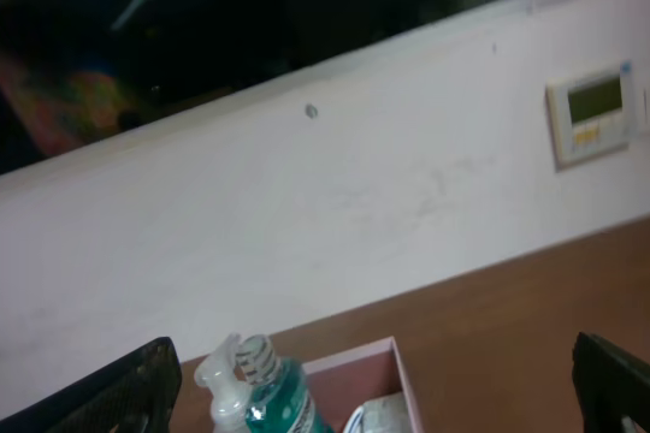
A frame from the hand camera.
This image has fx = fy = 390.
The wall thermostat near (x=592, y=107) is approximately 12.9 cm in width.
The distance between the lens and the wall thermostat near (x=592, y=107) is 57.7 cm.
